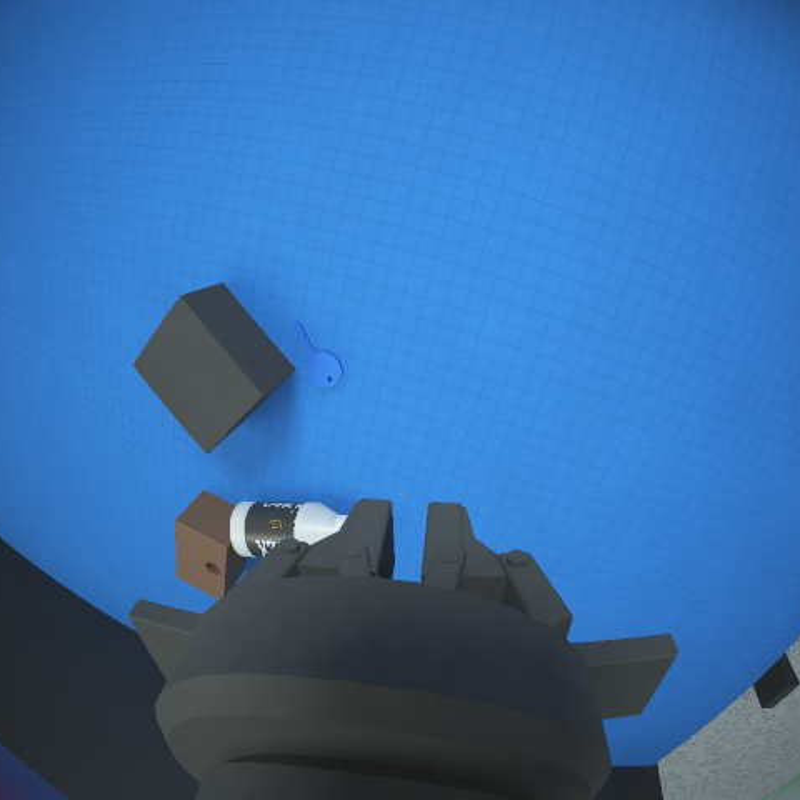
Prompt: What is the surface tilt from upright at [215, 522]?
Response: 0 deg

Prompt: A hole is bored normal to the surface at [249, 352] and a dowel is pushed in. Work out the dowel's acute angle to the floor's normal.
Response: 90 deg

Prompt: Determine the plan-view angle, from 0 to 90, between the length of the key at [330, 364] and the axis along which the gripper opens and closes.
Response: 42 deg

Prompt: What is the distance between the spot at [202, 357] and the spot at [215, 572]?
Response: 21.4cm

